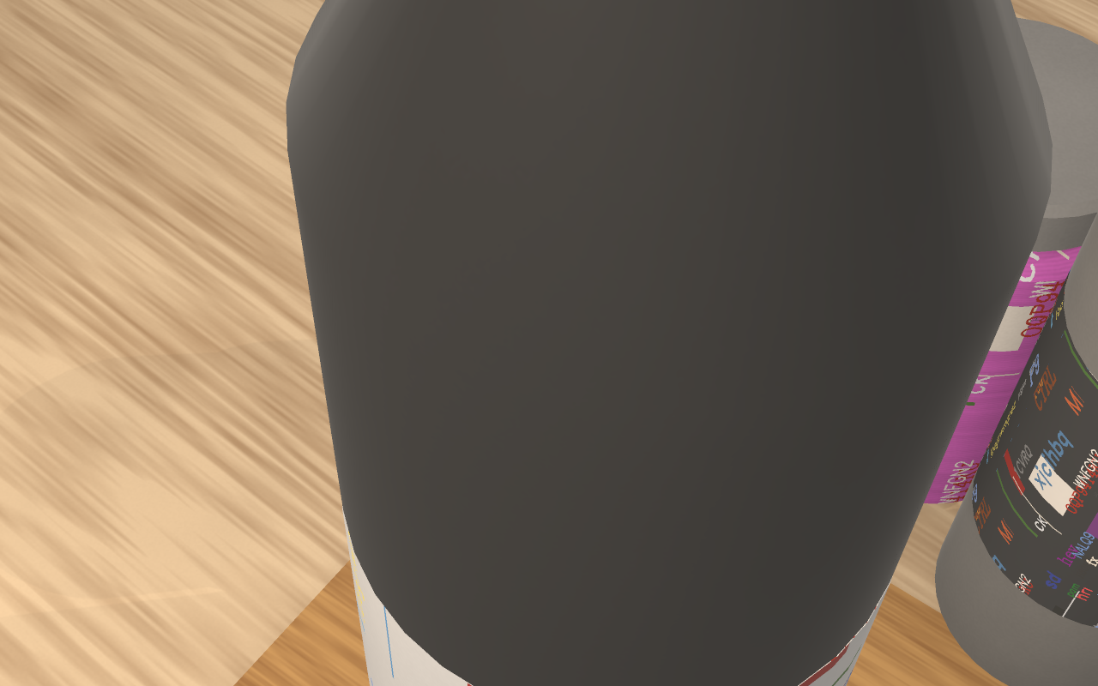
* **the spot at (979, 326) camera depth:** 16.2 centimeters.
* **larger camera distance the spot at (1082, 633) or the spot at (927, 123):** The spot at (1082, 633).
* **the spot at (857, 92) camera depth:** 14.0 centimeters.
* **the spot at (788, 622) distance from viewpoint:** 19.5 centimeters.
